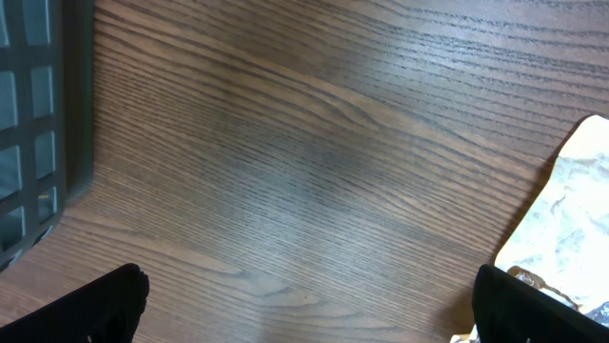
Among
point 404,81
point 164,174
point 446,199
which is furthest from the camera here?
point 164,174

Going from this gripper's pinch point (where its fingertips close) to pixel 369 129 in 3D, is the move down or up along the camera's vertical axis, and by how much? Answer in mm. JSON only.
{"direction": "up", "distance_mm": 61}

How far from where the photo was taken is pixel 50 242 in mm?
263

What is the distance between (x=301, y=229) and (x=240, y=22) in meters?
0.139

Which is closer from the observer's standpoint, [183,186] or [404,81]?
[404,81]

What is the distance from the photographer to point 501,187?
0.191 metres

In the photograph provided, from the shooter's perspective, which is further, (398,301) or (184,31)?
(398,301)

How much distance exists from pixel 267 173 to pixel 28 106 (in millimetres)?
130

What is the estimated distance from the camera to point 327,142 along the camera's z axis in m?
0.197

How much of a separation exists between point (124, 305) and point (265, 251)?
0.499 ft

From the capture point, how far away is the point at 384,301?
233 millimetres

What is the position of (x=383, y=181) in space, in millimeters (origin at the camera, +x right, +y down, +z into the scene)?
(50, 6, 201)

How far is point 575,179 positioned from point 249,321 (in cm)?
25.1

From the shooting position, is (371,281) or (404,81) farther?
(371,281)

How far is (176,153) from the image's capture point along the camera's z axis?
21.4 centimetres

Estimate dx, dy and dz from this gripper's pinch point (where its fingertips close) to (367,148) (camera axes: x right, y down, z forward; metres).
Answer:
(0.040, -0.049, 0.099)

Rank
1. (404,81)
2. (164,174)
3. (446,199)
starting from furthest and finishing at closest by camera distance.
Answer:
1. (164,174)
2. (446,199)
3. (404,81)

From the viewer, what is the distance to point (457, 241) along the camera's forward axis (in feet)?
0.682

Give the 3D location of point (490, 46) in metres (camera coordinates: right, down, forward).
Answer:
(0.100, -0.068, 0.165)

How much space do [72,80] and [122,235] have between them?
12.4 cm

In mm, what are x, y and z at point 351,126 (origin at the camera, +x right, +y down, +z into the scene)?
(28, -29, 191)

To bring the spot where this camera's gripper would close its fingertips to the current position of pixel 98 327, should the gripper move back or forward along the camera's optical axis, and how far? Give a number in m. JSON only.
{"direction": "back", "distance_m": 0.021}

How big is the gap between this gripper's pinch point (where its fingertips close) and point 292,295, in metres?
0.162

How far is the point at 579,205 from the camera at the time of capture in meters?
0.180

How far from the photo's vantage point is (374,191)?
204 millimetres

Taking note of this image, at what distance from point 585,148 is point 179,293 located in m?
0.304

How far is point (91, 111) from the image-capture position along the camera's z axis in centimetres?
20.9
